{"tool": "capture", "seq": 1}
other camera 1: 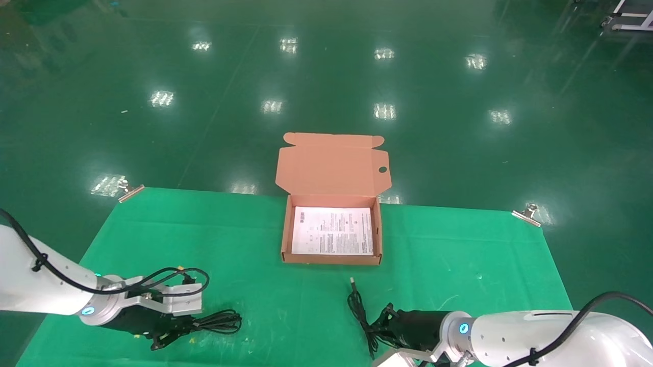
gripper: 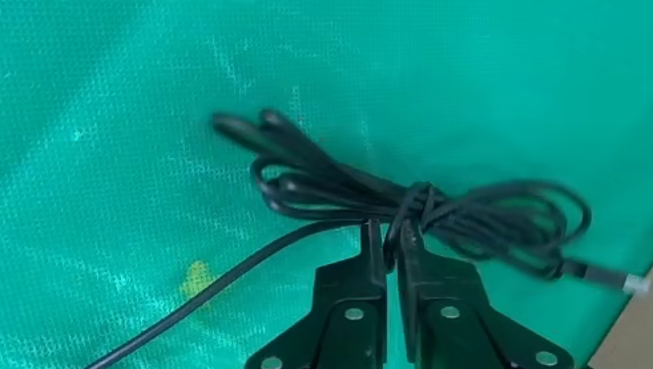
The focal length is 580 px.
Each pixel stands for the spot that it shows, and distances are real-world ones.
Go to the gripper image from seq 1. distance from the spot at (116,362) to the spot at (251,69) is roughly 8.7cm
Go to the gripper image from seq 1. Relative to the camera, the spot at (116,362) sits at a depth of 15.8cm.
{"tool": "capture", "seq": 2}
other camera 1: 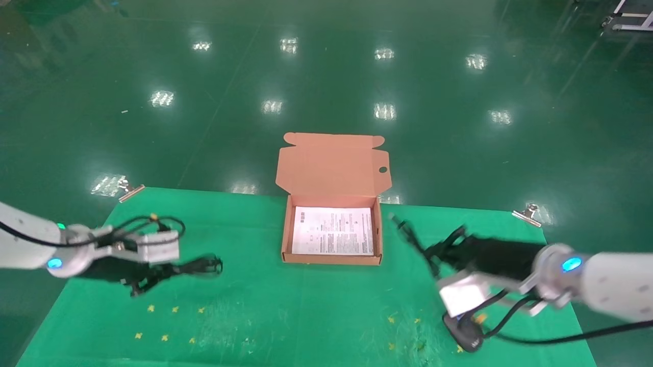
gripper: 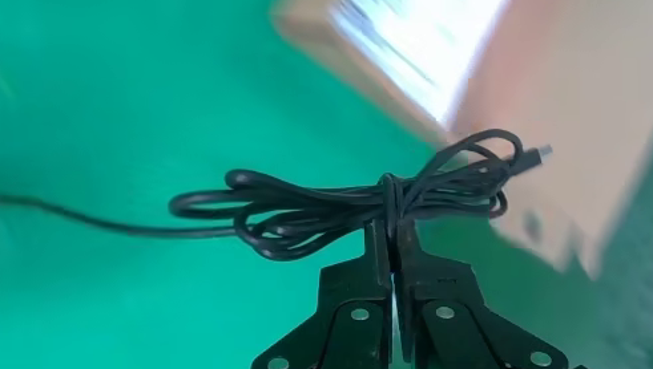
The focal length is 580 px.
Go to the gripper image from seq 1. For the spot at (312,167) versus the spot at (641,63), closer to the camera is the spot at (312,167).
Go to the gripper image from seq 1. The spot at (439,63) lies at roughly 18.5cm from the camera.
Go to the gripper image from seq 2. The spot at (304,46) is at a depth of 34.4cm.
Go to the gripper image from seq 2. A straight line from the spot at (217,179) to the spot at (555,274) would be 35.6cm long.
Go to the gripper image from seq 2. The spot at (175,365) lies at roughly 35.7cm from the camera.
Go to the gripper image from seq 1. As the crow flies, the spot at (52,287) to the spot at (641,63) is 22.7cm.
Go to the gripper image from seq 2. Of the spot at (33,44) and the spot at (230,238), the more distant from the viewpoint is the spot at (230,238).
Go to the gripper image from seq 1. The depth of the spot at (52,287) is 14.6cm.
